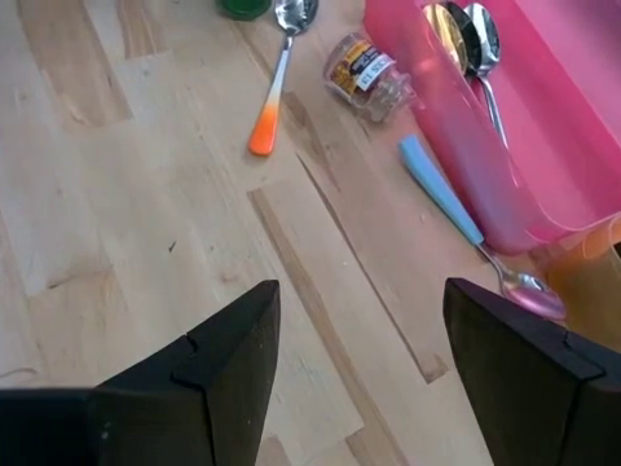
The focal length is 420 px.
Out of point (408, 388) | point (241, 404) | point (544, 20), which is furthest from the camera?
point (544, 20)

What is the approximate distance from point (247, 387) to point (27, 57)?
31.3 cm

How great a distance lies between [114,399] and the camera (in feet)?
0.13

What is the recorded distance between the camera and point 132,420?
0.138ft

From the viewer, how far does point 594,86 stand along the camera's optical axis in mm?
364

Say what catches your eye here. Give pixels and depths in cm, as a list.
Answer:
- orange-handled spoon (265,124): 29.2 cm
- small jar (364,71): 27.9 cm
- blue-handled spoon (470,223): 28.0 cm

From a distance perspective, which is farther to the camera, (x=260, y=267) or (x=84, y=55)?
(x=84, y=55)

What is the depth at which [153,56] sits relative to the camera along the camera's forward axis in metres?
0.30

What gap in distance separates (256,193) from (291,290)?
0.222 feet

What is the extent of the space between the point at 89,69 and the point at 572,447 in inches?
13.09

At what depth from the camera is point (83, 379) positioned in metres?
0.22

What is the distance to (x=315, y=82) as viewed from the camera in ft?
1.04

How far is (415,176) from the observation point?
29.5cm

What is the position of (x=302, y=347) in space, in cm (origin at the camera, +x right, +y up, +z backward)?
(-0.4, -6.5, -24.0)

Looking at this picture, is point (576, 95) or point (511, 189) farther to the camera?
point (576, 95)

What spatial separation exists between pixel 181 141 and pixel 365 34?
7.06 inches

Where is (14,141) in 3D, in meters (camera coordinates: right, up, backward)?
(-0.180, 0.056, -0.264)

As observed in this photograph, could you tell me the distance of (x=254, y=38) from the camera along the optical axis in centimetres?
32.5
